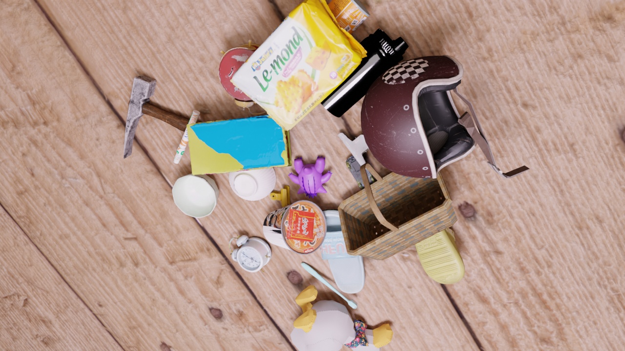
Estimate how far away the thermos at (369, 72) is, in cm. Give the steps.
Opposite edges: (325, 109), (401, 37)
Actual size across the view: about 21.5 cm
Size in the image = sqrt((401 - 325)^2 + (109 - 37)^2) = 105 px
Focal length: about 450 px
Depth = focal length * actual size / size in the image = 450 * 21.5 / 105 = 92.1 cm
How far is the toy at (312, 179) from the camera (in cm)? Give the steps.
Opposite edges: (288, 175), (331, 175)
Actual size across the view: about 10.2 cm
Size in the image = 331 - 288 = 43 px
Depth = focal length * actual size / size in the image = 450 * 10.2 / 43 = 106.7 cm
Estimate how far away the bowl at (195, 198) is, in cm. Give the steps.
Opposite edges: (172, 193), (218, 193)
Actual size across the view: about 11.8 cm
Size in the image = 218 - 172 = 46 px
Depth = focal length * actual size / size in the image = 450 * 11.8 / 46 = 115.4 cm
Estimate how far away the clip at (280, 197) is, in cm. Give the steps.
Opposite edges: (284, 185), (284, 207)
Actual size across the view: about 5.3 cm
Size in the image = 207 - 185 = 22 px
Depth = focal length * actual size / size in the image = 450 * 5.3 / 22 = 108.4 cm
